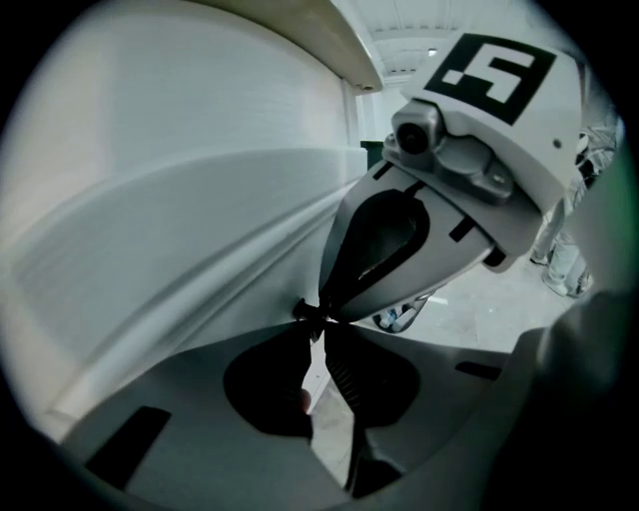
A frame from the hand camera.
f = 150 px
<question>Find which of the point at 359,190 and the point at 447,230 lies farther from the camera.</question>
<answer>the point at 359,190</answer>
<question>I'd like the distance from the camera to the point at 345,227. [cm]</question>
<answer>11.8 cm</answer>
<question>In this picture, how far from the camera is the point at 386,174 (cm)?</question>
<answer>10.8 cm</answer>
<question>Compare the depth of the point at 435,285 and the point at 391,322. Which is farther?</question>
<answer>the point at 391,322</answer>
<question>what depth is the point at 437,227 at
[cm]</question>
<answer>7.9 cm</answer>
